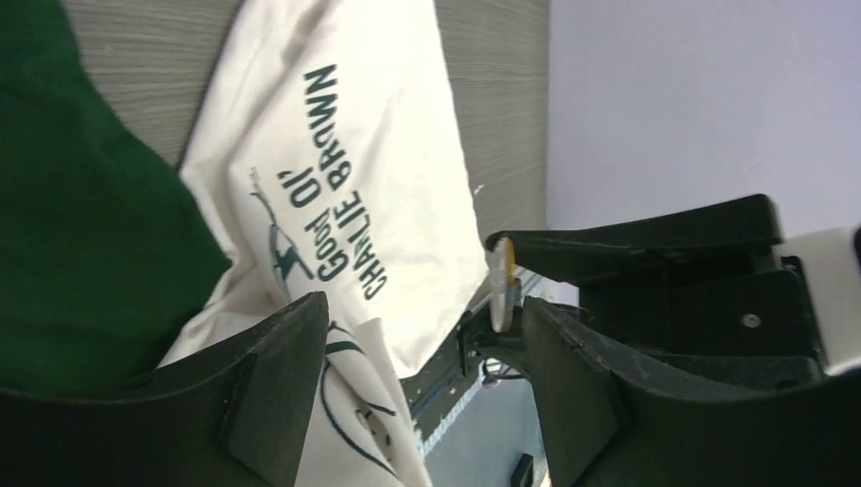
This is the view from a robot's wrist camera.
Could you estimate how far the green cloth at (115, 263) is from the fingertips of the gripper? -> 16.4 centimetres
